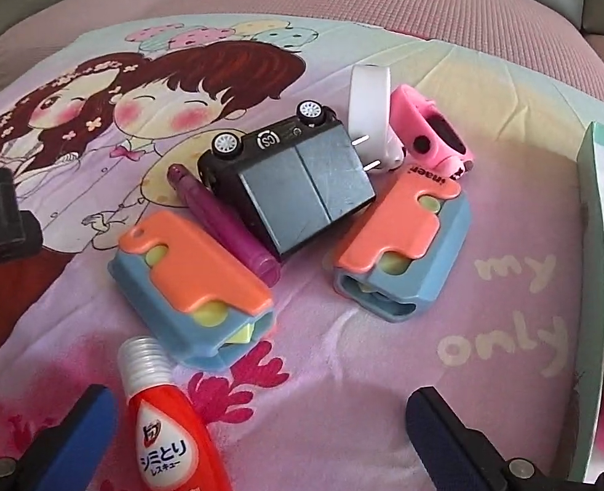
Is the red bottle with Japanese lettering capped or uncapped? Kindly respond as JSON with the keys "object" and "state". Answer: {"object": "red bottle", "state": "capped"}
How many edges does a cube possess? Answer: A cube possesses twelve edges.
What's the distance from my viewpoint to the matt printed cloth sheet @ 344,401? In centimetres, please. Round it. Digits only. Answer: 12
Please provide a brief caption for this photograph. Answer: Small household items on a printed cloth
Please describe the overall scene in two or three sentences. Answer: Several small objects, including a dark toy vehicle, two blue and orange plastic items, a purple pen-like item and a red bottle, rest on a pastel cloth. The cloth is printed with cartoon figures and lettering. Dark gripper parts are visible at the lower edge of the image, and a ribbed pinkish fabric lies in the background.
Which would the camera see as farther away: the ribbed fabric sofa @ 313,1 or the glossy plastic bottle @ 183,469? Answer: ribbed fabric sofa
